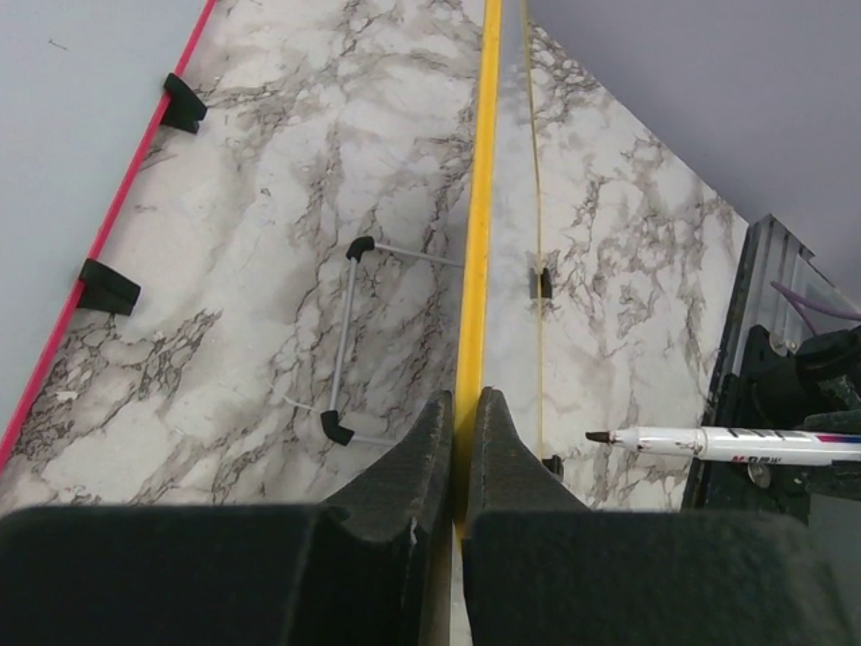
Operator: Which way must the blank whiteboard seen at <45, 70> move to reach the marker seen at <719, 444>, left or right?
[a] right
[b] left
Robot: [a] right
Operator: Image-space vertical direction needed to move the marker seen at <719, 444> onto the blank whiteboard seen at <45, 70>: up or down?
[a] down
[b] up
Robot: [b] up
Operator: Pick farther or closer: relative to the camera, which way must the marker seen at <719, 444> move to reach the blank whiteboard seen at <45, 70>?
[a] farther
[b] closer
Robot: [a] farther
